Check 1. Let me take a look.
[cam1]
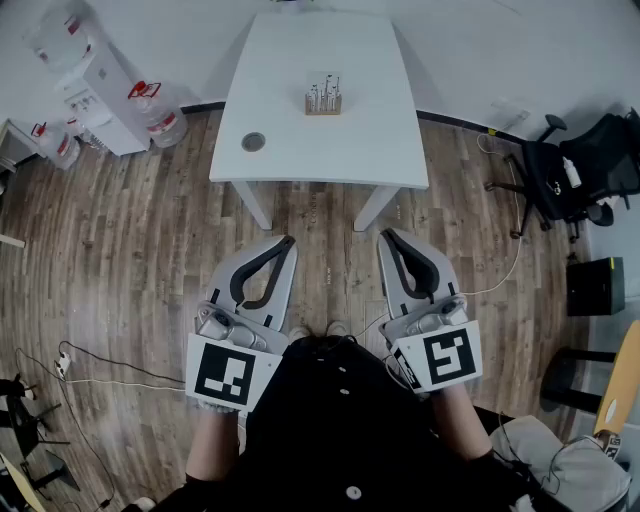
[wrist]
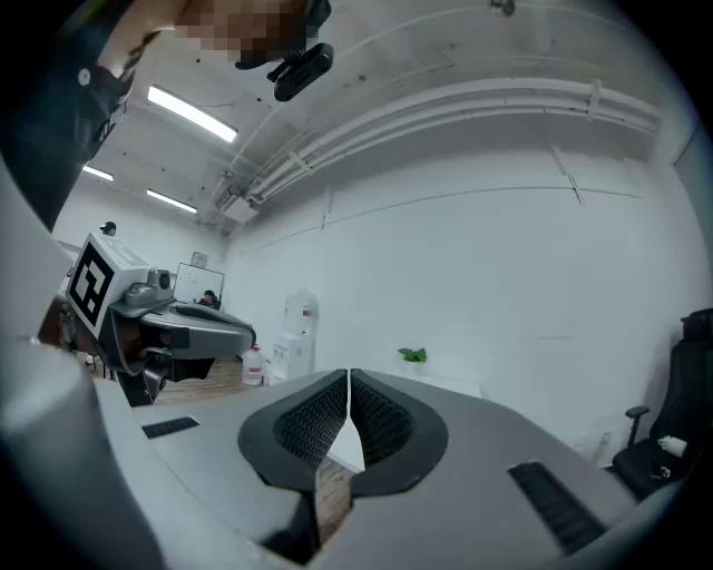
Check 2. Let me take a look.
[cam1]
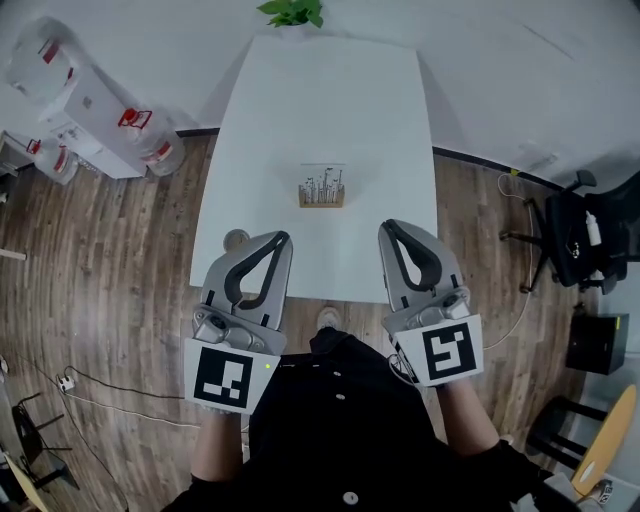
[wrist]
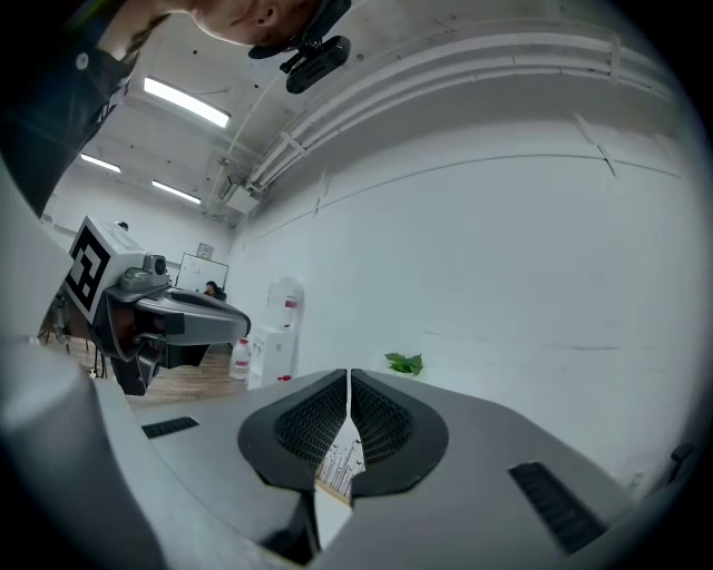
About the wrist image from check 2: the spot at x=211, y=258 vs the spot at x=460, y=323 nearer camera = the spot at x=460, y=323
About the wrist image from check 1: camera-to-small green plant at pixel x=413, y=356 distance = 1.015 metres
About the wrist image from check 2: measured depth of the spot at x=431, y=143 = 1.038 metres
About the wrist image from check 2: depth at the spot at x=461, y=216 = 0.815 metres
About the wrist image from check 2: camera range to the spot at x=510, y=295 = 0.602 metres
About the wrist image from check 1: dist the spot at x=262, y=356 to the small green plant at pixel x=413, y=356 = 1.911 metres
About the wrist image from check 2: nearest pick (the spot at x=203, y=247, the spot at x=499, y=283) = the spot at x=499, y=283
